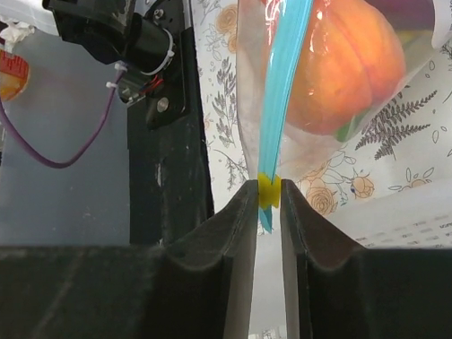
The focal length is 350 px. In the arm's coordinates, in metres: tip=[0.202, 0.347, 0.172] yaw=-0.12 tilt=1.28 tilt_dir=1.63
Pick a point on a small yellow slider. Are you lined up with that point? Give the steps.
Small yellow slider: pixel (269, 188)
Spot straight below the gripper: (268, 187)
Offset right in the image ~ 0.002 m
Offset up in the image ~ -0.002 m
Image right, in the arm's axes = (cos(yaw), sin(yaw)) = (cos(-0.12), sin(-0.12)) = (0.993, -0.120)
Image up, in the arm's axes = (-sin(yaw), cos(yaw)) = (0.120, 0.993)
Move = offset right * image right + offset up * image up = 0.002 * (0.993, -0.120) + (-0.002) * (0.120, 0.993) = (0.002, -0.002) m
Goal = tip + move = (0.202, 0.347) + (0.002, -0.002) = (0.204, 0.345) m
Distance to move = sqrt(0.002**2 + (-0.002)**2) = 0.003 m
Lined up (within 0.02 m)? 0.003 < 0.02, so yes
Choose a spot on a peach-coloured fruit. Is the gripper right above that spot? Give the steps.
Peach-coloured fruit: pixel (343, 67)
Spot straight below the gripper: (268, 187)
Offset right in the image ~ 0.035 m
Offset up in the image ~ 0.050 m
Image right, in the arm's axes = (cos(yaw), sin(yaw)) = (cos(-0.12), sin(-0.12)) = (0.993, -0.120)
Image up, in the arm's axes = (-sin(yaw), cos(yaw)) = (0.120, 0.993)
Move = offset right * image right + offset up * image up = 0.035 * (0.993, -0.120) + 0.050 * (0.120, 0.993) = (0.041, 0.045) m
Goal = tip + move = (0.202, 0.347) + (0.041, 0.045) = (0.243, 0.392) m
Distance to move = sqrt(0.041**2 + 0.045**2) = 0.061 m
Lined up (within 0.02 m)? 0.061 >= 0.02, so no
